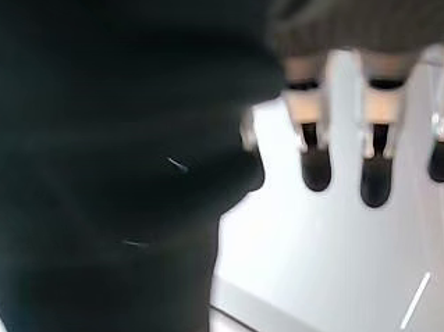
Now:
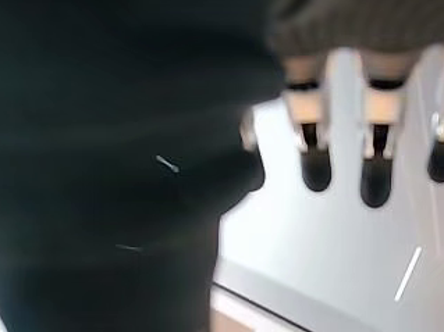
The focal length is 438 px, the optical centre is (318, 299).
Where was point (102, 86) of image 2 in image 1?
on the gripper
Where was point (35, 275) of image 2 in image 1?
on the gripper
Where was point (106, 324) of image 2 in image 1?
on the gripper
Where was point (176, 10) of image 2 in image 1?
on the gripper
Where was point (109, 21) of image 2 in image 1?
on the gripper
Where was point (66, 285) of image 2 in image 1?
on the gripper
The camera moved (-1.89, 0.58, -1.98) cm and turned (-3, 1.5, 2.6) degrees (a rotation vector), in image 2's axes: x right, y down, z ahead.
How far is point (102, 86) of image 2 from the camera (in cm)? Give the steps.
Same point in image 1: it moves with the camera, so can't triangulate
Depth by eye ≈ 4.9 cm
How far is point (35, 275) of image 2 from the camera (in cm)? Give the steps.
Same point in image 1: it moves with the camera, so can't triangulate
Depth by eye ≈ 6.4 cm
